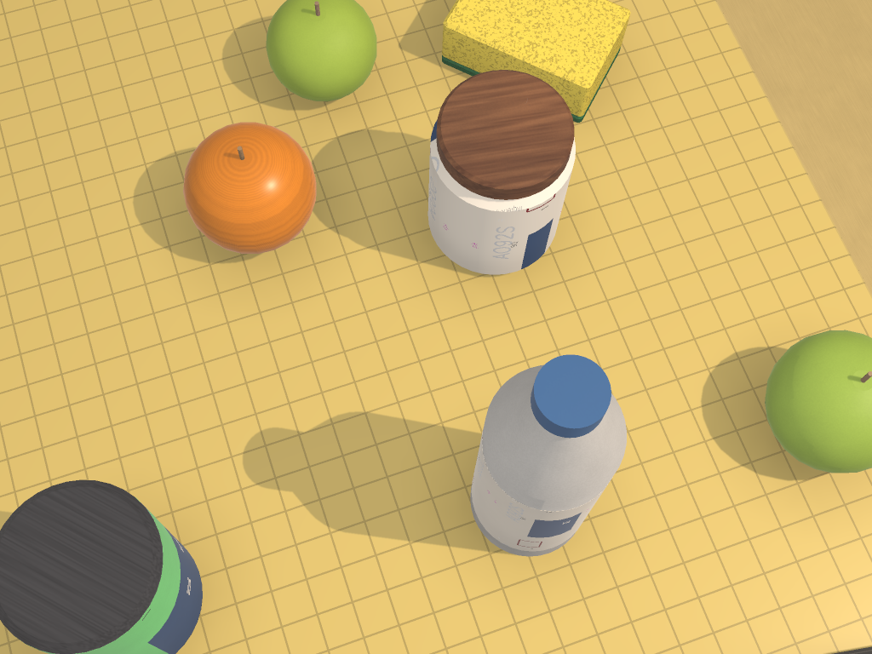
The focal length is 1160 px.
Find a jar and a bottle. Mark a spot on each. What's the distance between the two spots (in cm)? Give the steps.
Jar: pixel (499, 170), depth ≈ 56.9 cm
Bottle: pixel (546, 455), depth ≈ 46.7 cm
Difference across the image ≈ 13.0 cm
Depth difference = 56.9 - 46.7 = 10.2 cm
Distance = √(difference across the image² + depth difference²) = √(13.0² + 10.2²) = 16.5 cm
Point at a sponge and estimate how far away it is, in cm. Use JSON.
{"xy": [538, 42], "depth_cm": 67.3}
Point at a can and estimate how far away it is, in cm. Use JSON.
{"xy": [95, 575], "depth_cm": 48.8}
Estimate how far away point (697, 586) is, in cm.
60.0
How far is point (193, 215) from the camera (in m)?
0.626
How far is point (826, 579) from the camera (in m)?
0.603
